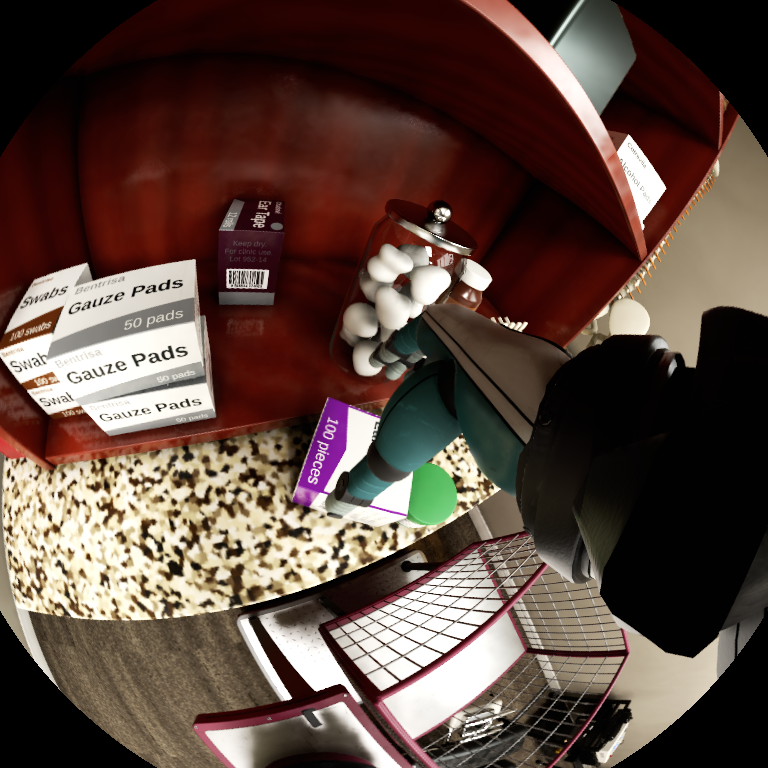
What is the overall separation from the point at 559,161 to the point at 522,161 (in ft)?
0.725

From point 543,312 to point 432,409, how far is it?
579 mm

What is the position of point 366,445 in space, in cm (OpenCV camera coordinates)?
(-1.5, 5.4, 23.3)

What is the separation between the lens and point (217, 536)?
0.190m

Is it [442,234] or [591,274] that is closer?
[442,234]

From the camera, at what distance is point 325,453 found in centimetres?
21.4

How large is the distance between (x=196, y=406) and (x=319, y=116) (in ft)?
1.318

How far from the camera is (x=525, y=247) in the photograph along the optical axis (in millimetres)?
520

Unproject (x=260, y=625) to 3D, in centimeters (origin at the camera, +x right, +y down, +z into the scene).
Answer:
(-35.6, 69.7, 49.3)

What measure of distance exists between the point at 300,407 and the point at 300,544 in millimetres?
143

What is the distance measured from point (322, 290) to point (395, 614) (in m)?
0.749

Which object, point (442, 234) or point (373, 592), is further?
point (373, 592)

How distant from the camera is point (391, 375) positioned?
8.68 inches

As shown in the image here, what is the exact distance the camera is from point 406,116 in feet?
0.878

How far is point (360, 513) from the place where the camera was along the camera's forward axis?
0.220m

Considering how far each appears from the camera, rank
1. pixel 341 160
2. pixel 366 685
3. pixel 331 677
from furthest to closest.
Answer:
pixel 331 677
pixel 341 160
pixel 366 685

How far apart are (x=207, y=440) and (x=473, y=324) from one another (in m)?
0.268

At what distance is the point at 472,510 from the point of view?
1286 millimetres

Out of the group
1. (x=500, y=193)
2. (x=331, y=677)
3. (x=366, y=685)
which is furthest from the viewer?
(x=331, y=677)

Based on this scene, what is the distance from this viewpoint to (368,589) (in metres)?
0.806

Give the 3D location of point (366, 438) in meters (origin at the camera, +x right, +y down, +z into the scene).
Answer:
(-0.016, 0.049, 0.237)

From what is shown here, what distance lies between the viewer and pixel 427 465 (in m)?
0.273
